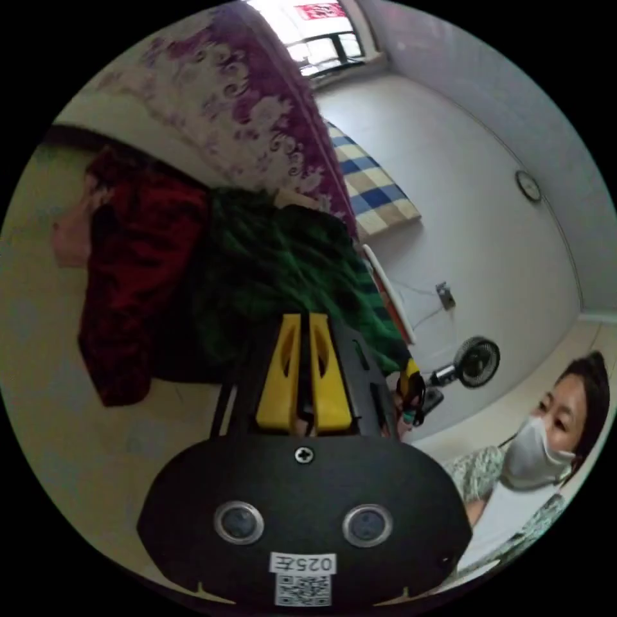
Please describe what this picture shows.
A fisheye view shows a black gripper with yellow jaws in front of dark red and green fabric in a room, with a purple and white floral cloth, a small fan and a person wearing a face mask nearby.
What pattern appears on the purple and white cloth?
A floral pattern with scrolls.
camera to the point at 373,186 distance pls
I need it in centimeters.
146.0 centimetres
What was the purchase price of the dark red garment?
The photo cannot show its price.
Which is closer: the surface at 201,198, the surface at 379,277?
The surface at 201,198
